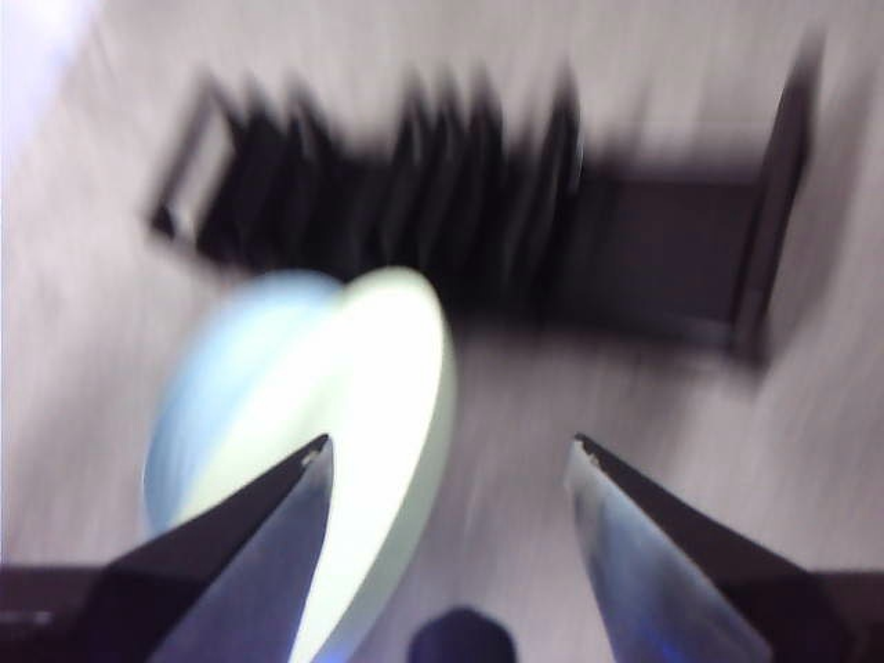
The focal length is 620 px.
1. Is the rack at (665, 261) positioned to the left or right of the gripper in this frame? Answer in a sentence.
To grasp the rack at (665, 261), the jaws have to slide right.
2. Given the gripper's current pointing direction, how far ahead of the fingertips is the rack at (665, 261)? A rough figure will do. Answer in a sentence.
The rack at (665, 261) lies ahead of the gripper tips, along the gripper axis, by 8 inches.
